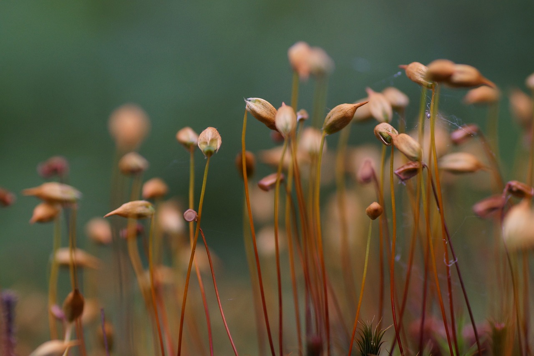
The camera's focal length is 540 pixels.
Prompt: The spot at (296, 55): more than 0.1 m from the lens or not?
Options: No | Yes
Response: No

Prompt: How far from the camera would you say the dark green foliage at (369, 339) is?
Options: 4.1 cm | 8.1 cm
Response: 4.1 cm

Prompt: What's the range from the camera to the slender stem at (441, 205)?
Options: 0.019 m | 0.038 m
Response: 0.038 m

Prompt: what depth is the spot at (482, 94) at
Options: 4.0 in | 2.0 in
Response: 2.0 in

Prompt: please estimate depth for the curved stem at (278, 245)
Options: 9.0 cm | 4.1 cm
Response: 4.1 cm

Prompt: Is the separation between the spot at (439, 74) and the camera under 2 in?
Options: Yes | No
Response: Yes

